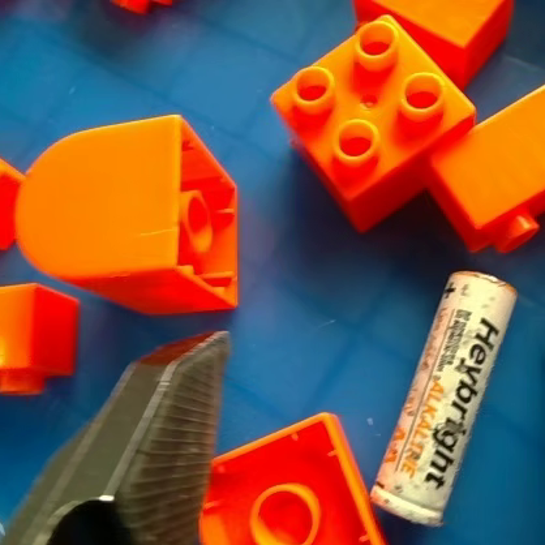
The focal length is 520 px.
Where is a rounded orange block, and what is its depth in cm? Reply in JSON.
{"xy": [125, 215], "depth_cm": 9.3}
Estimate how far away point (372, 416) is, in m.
0.111
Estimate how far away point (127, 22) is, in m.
0.149
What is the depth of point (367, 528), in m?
0.091
